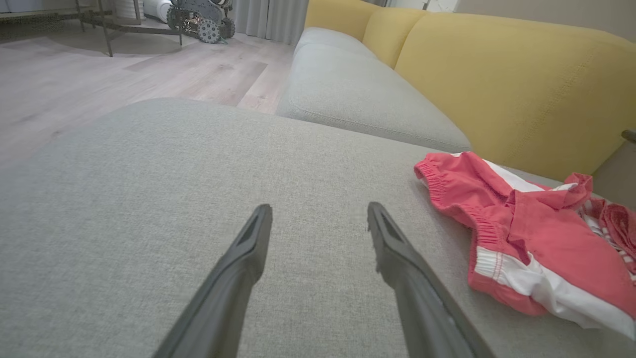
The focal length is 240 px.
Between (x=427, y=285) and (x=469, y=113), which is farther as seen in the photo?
(x=469, y=113)

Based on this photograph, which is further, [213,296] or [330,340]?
[330,340]

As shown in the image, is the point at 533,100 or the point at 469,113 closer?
the point at 533,100

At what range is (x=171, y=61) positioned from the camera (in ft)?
5.396

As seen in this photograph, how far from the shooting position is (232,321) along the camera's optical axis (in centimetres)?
6.5

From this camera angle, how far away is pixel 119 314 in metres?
0.146

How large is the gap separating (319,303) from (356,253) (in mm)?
57

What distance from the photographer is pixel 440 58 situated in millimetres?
1009

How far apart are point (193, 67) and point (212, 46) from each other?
0.781 m

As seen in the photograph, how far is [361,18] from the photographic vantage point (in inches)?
91.66

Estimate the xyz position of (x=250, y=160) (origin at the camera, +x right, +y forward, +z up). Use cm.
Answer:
(-8.1, 29.1, 3.5)

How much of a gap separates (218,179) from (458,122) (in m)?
0.857

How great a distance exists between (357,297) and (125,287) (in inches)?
6.45

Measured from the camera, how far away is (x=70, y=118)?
89.0cm

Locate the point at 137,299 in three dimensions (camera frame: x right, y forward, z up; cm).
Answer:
(-11.8, 15.4, -7.2)

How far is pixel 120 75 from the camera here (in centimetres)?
128.9

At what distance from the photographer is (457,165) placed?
373 mm

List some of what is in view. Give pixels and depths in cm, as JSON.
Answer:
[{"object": "shorts", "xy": [536, 239], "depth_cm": 24.2}, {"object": "yellow backrest", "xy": [496, 84], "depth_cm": 69.7}]
